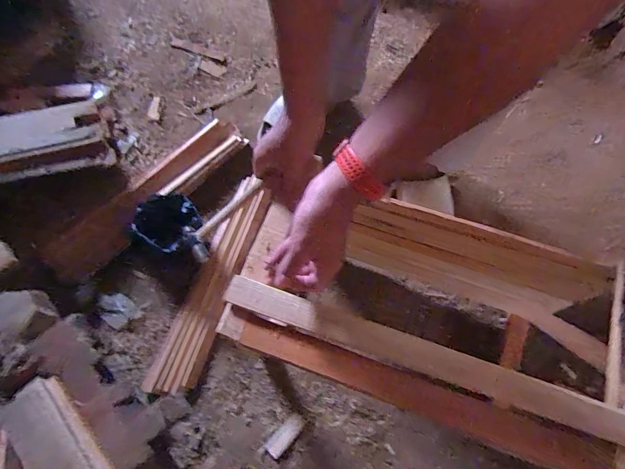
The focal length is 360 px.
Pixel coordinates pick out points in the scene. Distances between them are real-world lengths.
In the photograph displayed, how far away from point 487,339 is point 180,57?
3.621 feet

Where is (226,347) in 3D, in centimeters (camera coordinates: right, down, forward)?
(-18.5, 24.1, 76.9)

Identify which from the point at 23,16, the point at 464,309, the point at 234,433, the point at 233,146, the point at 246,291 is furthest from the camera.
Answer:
the point at 23,16

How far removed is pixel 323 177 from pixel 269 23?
89.4cm

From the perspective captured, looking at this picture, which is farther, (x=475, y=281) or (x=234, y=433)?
(x=475, y=281)

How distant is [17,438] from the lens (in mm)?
363

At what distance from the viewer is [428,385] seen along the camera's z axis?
751 millimetres

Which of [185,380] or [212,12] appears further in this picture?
[212,12]

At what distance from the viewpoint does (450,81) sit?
0.342 metres

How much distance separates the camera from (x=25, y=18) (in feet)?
3.318

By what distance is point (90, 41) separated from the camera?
108.0cm

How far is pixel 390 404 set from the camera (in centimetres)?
73.4

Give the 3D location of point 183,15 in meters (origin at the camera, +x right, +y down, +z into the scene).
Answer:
(-0.393, -0.668, 1.098)

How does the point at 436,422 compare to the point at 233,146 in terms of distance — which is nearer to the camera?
the point at 436,422

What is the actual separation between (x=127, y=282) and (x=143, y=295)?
0.156ft

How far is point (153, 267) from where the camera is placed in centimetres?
85.1

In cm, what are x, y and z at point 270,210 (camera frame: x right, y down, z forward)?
(-6.1, -3.4, 52.6)

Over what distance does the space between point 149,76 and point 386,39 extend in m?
0.691

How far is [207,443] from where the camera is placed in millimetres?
695

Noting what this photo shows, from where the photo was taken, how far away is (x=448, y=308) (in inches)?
32.28

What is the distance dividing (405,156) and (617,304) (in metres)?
0.368

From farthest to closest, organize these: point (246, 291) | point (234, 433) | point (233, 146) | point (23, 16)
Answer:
point (23, 16)
point (233, 146)
point (234, 433)
point (246, 291)

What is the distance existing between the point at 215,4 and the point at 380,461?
4.261 ft
